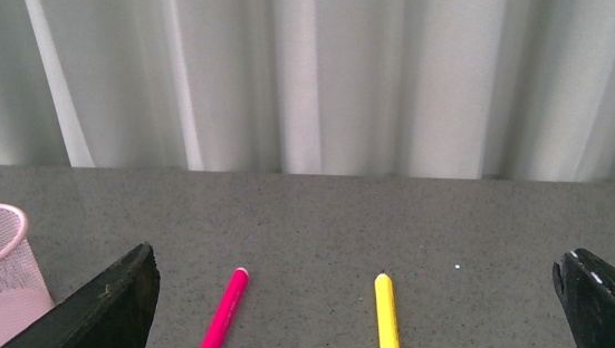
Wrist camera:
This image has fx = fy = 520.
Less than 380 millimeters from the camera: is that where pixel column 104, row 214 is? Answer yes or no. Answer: no
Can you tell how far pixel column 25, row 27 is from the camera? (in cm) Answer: 62.8 centimeters
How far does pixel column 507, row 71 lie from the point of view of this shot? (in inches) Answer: 23.3 inches
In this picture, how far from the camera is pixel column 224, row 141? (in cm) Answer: 65.5 centimeters
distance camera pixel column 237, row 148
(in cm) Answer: 67.1 centimeters
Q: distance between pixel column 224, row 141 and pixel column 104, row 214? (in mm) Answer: 166 millimeters
